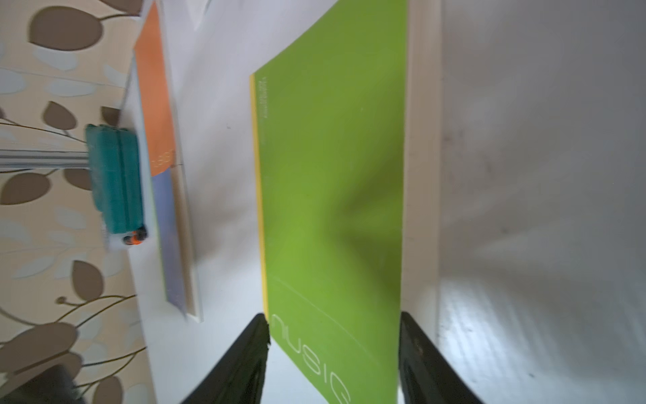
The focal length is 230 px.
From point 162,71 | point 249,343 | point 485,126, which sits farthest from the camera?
point 162,71

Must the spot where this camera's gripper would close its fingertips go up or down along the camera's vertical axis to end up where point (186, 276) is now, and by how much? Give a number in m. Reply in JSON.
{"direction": "down", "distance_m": 0.053}

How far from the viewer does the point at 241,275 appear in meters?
0.236

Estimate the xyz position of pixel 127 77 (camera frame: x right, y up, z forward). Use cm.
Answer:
(-42.3, 24.4, 48.3)

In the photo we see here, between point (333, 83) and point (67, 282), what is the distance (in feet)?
2.811

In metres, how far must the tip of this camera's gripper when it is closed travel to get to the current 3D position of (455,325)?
0.067

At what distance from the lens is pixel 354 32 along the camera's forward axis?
121 millimetres

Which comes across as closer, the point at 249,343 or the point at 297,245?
the point at 249,343

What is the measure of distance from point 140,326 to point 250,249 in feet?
2.396

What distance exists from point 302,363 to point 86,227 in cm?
79.1

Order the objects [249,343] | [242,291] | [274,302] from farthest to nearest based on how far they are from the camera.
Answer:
[242,291] → [274,302] → [249,343]

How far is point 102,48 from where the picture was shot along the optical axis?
42.3 centimetres

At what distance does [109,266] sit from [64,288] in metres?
0.092

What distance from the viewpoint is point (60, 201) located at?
60.9 cm

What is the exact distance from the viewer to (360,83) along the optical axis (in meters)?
0.121

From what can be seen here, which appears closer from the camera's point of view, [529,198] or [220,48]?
[529,198]

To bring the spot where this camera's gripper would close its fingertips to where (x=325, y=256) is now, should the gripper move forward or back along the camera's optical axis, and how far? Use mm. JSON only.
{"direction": "forward", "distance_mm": 55}

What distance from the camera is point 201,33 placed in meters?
0.246

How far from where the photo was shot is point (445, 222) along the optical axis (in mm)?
111

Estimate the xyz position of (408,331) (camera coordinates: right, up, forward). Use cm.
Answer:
(3.1, -4.5, 8.4)

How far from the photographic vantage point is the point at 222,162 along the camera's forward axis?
0.787ft

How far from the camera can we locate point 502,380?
0.103m

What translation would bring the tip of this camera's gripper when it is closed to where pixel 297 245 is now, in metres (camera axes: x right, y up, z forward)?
(-0.021, 0.019, 0.073)

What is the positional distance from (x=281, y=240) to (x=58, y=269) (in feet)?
2.540

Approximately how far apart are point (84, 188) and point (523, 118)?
944mm

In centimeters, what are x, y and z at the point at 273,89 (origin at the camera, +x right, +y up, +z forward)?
(-3.9, 7.9, 17.4)
